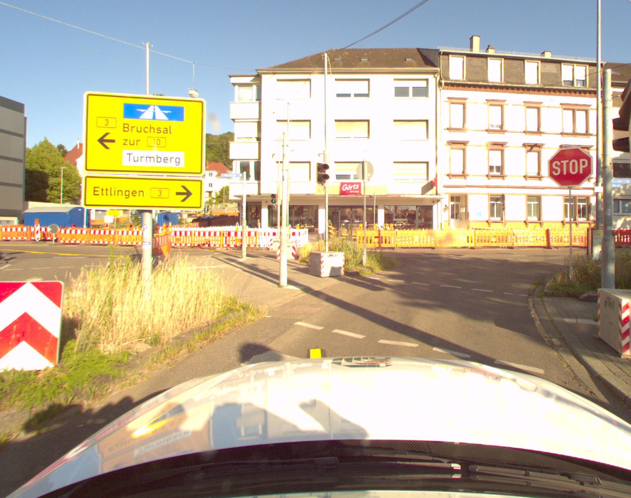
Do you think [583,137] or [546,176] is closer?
[546,176]

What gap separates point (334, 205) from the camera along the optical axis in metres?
25.8

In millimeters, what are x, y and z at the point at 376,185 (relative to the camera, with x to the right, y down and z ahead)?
(4420, -4491, 25148)

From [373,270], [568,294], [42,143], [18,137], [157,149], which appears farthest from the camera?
[42,143]

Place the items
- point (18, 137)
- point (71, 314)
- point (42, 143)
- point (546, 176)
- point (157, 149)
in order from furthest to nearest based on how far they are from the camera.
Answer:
point (42, 143) → point (18, 137) → point (546, 176) → point (157, 149) → point (71, 314)

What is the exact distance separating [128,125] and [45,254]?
51.2ft

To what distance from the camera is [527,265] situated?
11.9 meters

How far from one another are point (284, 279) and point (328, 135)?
13.7ft

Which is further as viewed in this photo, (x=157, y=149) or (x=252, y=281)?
(x=252, y=281)

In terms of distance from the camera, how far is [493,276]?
9.33 m

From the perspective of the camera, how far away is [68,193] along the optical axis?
59384 mm

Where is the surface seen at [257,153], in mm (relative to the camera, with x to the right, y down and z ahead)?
(-4073, -6985, 26822)

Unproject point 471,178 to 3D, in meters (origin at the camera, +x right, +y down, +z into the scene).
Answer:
(11.28, -4.97, 24.65)

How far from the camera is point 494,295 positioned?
7134 mm

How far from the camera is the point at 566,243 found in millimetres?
18936

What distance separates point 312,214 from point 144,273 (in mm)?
23209

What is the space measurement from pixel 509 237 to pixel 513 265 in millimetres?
8034

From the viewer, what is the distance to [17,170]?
43321mm

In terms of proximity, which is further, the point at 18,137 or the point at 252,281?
the point at 18,137

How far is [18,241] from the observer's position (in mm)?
29652

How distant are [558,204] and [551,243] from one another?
8.10 meters

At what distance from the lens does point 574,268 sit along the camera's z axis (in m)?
8.30

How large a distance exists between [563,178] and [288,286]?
6.66 m
